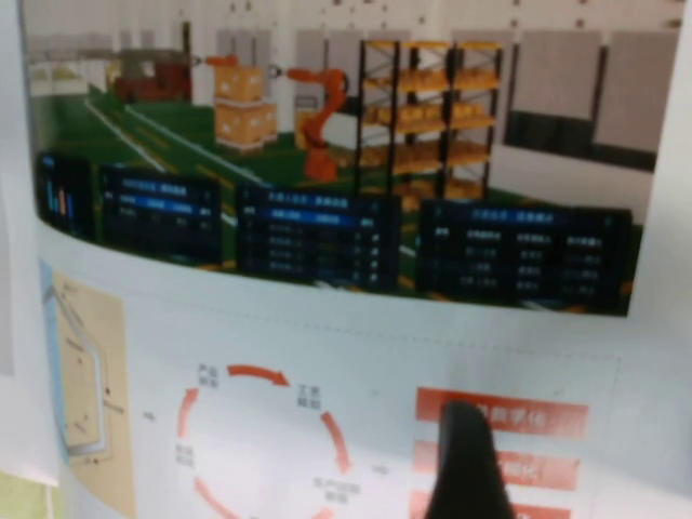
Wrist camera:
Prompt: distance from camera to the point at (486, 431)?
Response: 10.1 cm

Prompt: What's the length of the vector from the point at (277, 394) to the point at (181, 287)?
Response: 2.9 cm

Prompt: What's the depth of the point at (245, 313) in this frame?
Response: 12.8 cm

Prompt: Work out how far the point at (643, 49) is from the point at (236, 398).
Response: 9.6 cm

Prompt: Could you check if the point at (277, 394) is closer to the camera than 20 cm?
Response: Yes

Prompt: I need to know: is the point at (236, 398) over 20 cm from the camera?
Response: No

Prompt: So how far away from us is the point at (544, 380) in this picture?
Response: 11.6 cm

